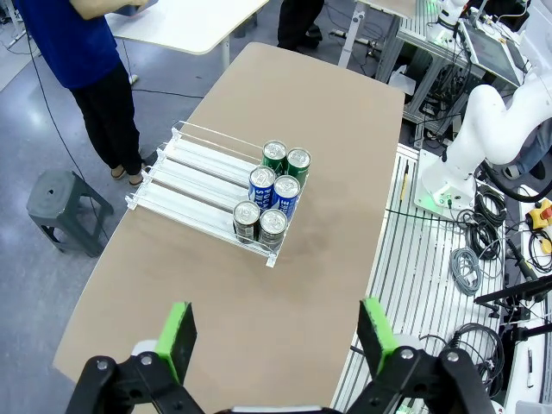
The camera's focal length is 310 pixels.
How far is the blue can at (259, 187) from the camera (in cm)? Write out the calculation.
Physical size: about 4.6 cm
Opposite edges: (249, 187), (273, 189)
Size in pixels = sqrt((273 - 249)^2 + (189 - 187)^2) = 24 px
Distance = focal length * physical size / size in pixels = 310 * 4.6 / 24 = 59.4 cm
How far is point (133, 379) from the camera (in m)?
0.091
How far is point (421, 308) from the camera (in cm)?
80.0
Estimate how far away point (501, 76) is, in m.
1.348
